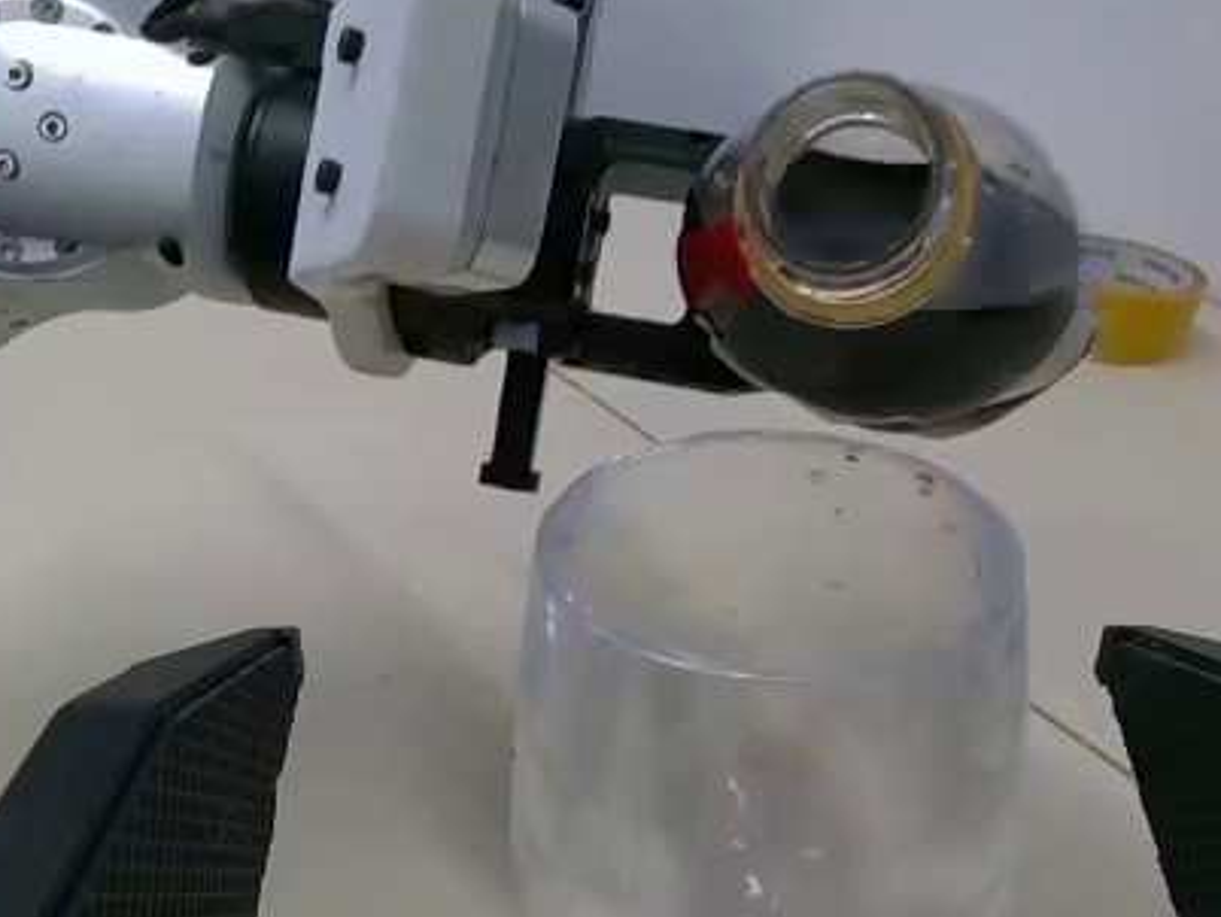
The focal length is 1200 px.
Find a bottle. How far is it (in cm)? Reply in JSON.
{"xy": [845, 296], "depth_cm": 17.2}
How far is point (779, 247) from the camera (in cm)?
17.8
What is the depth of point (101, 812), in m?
0.067
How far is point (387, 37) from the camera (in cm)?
17.2
